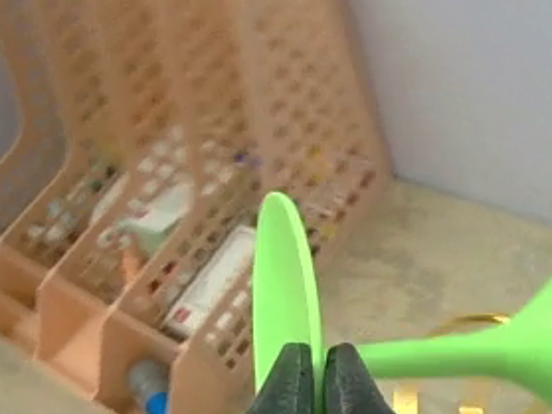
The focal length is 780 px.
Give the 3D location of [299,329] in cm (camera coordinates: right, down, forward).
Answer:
(0.5, 2.5, 15.6)

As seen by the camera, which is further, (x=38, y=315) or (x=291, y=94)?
(x=38, y=315)

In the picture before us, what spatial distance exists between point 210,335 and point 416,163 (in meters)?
0.244

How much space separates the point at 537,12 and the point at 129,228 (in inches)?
15.28

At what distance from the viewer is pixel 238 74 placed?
2.127ft

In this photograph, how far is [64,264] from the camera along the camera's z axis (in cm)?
66.9

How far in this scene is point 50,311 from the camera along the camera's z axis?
0.669m

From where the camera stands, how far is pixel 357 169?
26.72 inches

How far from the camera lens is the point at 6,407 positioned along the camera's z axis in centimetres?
70.1

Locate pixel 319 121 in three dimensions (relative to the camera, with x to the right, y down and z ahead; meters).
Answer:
(0.035, -0.066, 0.618)

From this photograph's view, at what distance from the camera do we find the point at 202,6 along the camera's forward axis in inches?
23.65

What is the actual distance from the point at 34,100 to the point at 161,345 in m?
0.329

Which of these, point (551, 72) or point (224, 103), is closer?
point (551, 72)

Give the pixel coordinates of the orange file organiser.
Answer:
(175, 147)

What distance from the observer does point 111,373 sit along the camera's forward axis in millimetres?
633

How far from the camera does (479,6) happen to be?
1.700ft

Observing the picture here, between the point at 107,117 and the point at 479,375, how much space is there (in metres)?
0.645

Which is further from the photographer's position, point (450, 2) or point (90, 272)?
point (90, 272)
